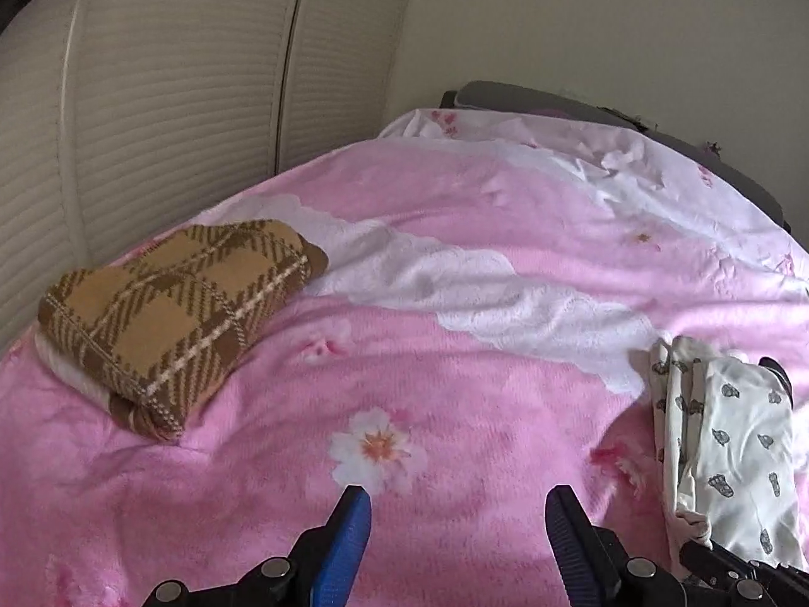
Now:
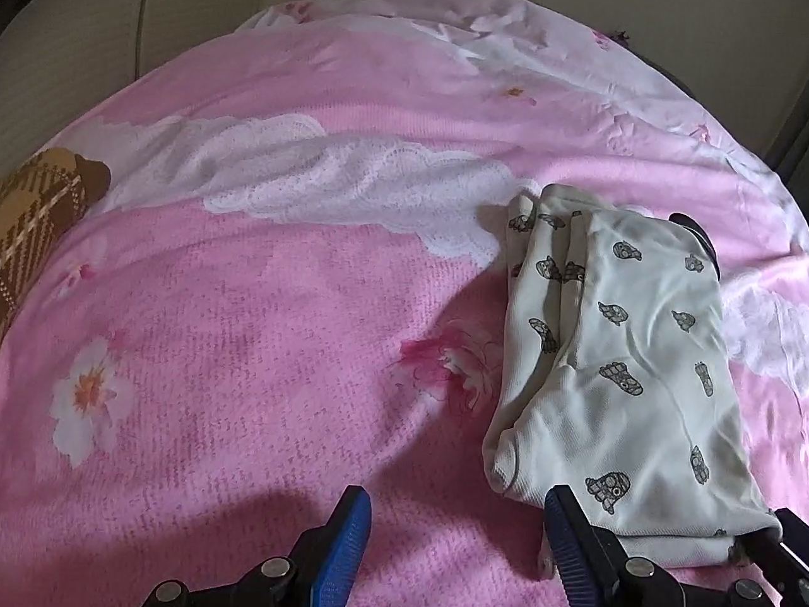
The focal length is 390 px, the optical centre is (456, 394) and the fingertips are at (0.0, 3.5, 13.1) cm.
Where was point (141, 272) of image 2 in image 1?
[408, 368]
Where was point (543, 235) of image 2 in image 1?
[676, 377]
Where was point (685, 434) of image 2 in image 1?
[758, 521]
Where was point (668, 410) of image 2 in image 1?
[748, 505]
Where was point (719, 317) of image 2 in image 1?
[790, 437]
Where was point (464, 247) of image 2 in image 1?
[627, 386]
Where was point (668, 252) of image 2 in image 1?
[757, 390]
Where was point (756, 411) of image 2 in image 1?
out of view
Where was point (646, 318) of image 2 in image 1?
[740, 440]
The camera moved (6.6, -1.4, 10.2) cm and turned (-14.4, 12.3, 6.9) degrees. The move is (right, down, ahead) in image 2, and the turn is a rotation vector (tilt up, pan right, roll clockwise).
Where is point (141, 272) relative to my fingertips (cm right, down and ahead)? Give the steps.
Same point in image 1: (408, 368)
Lens distortion: too large to triangulate
Depth ≈ 14.7 cm
Right of the camera ≈ -16.6 cm
Down from the camera ≈ -6.4 cm
Offset = (right, down, depth) - fingertips = (-16.6, -6.4, 14.7) - (0.0, 3.5, 13.1) = (-16.6, -9.9, 1.6) cm
Is that point where the fingertips would close? no
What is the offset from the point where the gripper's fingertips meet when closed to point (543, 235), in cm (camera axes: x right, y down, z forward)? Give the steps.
Same point in image 1: (676, 377)
Lens distortion: too large to triangulate
Depth ≈ 22.9 cm
Right of the camera ≈ 5.5 cm
Down from the camera ≈ -10.2 cm
Offset = (right, down, depth) - fingertips = (5.5, -10.2, 22.9) - (0.0, 3.5, 13.1) = (5.5, -13.7, 9.8) cm
Is that point where the fingertips would close? no
